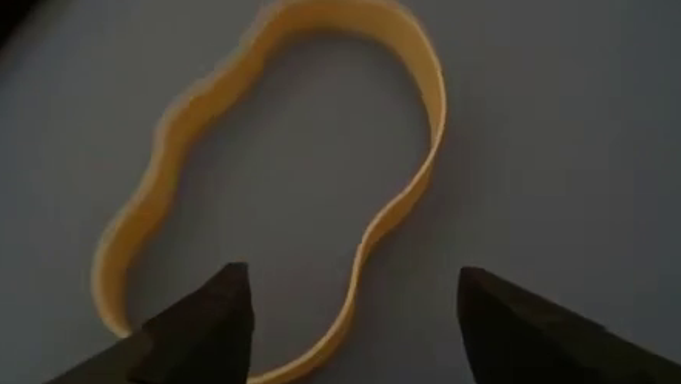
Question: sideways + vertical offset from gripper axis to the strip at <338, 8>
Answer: It's 0.002 meters left and 0.061 meters up.

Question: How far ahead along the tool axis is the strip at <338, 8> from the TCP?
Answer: 0.101 meters from the fingertips.

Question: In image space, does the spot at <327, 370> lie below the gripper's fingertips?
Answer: Yes.

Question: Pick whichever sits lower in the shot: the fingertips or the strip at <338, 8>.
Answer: The fingertips are lower in the shot.

